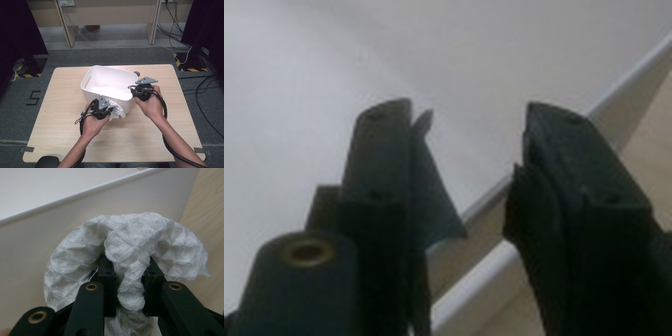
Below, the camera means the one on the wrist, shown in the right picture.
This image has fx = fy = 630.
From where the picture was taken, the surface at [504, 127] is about 28.0 cm away.
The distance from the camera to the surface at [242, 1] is 32.5 cm.
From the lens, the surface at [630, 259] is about 7.6 cm away.
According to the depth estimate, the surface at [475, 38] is 27.4 cm from the camera.
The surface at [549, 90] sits 25.4 cm from the camera.
